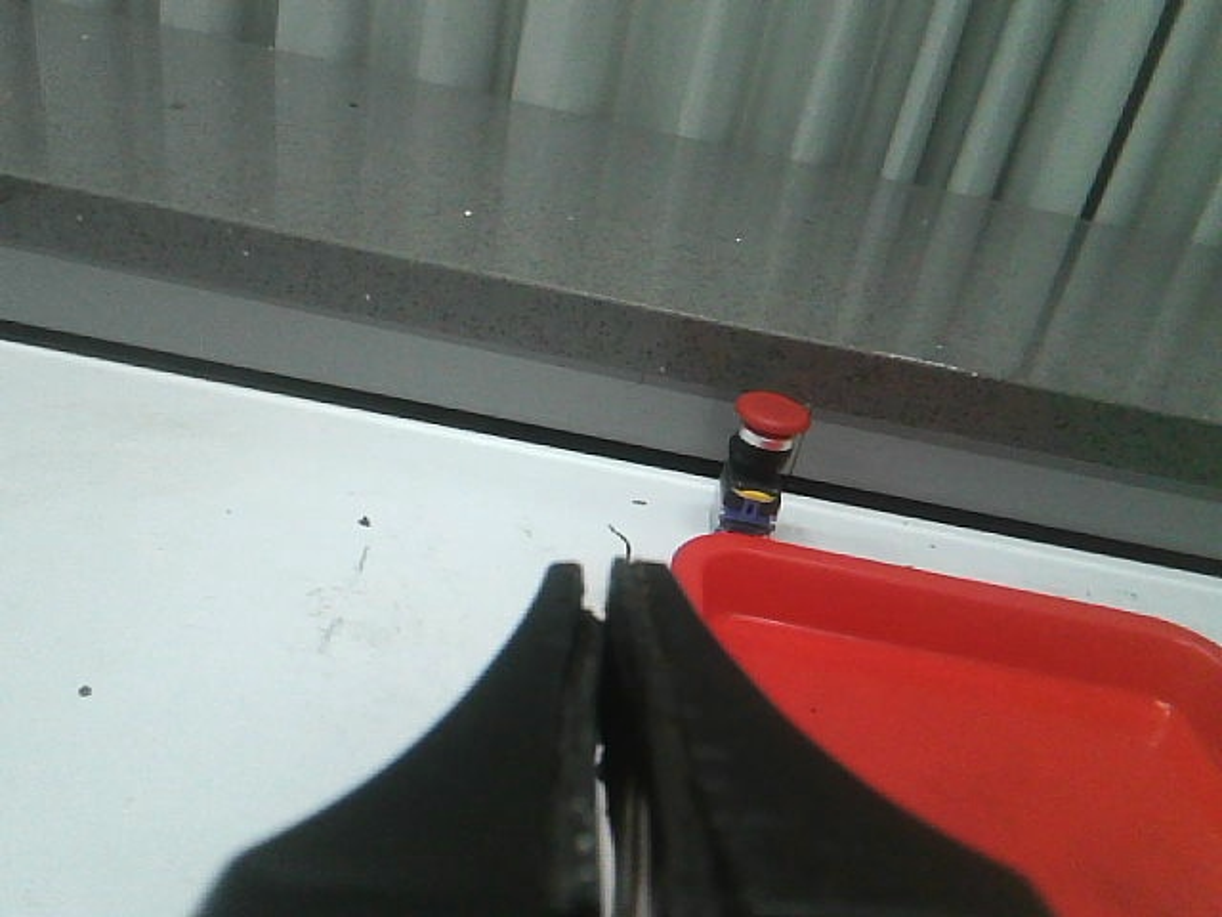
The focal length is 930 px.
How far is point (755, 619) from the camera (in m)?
0.431
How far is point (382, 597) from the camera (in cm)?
39.9
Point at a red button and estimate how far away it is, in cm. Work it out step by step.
Pixel: (774, 415)
Opposite edges: (739, 415), (810, 415)
Size in the image = 810 − 739 = 71 px
True size ≈ 3.7 cm
Distance from the camera = focal length × true size ÷ size in the image = 930 × 3.7 ÷ 71 = 48.5 cm
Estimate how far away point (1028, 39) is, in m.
1.046
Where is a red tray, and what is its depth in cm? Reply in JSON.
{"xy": [1045, 726], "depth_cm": 40.1}
